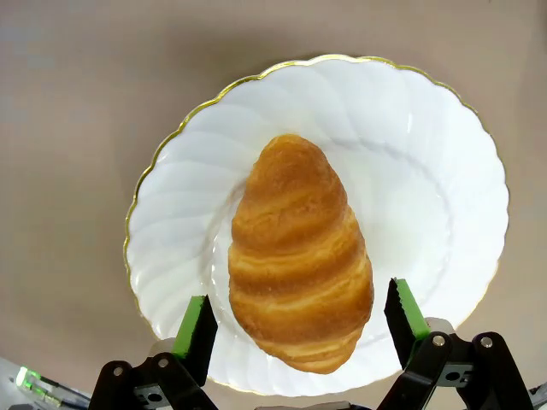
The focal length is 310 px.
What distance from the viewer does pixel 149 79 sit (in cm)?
12.1

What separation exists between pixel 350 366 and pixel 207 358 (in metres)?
0.132

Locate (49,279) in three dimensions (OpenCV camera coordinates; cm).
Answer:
(-14.6, 4.6, 16.3)

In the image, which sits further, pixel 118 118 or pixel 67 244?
pixel 67 244

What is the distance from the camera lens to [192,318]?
11.7cm

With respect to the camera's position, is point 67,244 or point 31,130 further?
point 67,244

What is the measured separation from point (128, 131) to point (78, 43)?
2.01 inches

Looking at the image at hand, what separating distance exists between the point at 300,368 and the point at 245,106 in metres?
0.133

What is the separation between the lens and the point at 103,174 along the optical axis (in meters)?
0.137

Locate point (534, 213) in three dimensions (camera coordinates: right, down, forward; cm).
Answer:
(19.2, 0.3, 17.0)

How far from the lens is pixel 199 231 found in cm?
14.4

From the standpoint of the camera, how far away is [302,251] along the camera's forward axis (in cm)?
11.8

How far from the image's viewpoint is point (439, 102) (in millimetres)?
121

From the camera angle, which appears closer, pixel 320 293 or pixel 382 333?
pixel 320 293

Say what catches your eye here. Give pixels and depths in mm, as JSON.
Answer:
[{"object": "round white plate", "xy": [428, 188], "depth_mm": 145}, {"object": "bread", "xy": [299, 257], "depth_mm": 118}]

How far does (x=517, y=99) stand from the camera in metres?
0.134

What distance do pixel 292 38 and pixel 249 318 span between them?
0.122 meters

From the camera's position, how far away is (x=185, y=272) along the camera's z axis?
15.4 centimetres
